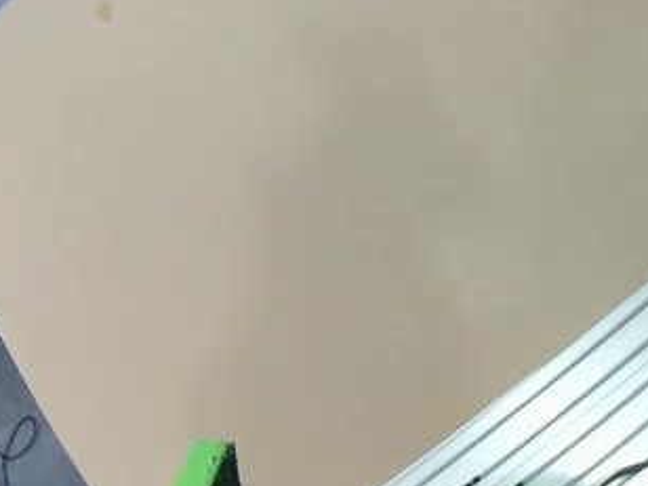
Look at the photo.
Input: Which one's further back, the point at (640, 150) or the point at (165, 203)?
Output: point at (165, 203)
Input: How far off is the point at (297, 407) from whoever took this picture? Answer in cm. Just the number.
Output: 60.4
Input: Give the depth of the point at (316, 295) relative to the camera. Answer in cm. Just the number.
Output: 61.1
Input: In this photo, does the point at (581, 1) lie less than 100 cm from the point the shot was taken from? Return a boolean.
Output: true
Input: Using depth, how far is the point at (316, 295) from the point at (640, 150)? Answer in cm. Just the number.
Output: 28.3
Input: Depth to the point at (314, 329), please. Answer in cm. Just the number.
Output: 60.8
Input: How far does the point at (413, 245) lie from the point of view of this shot? Answer in cm. Just the number.
Output: 59.6
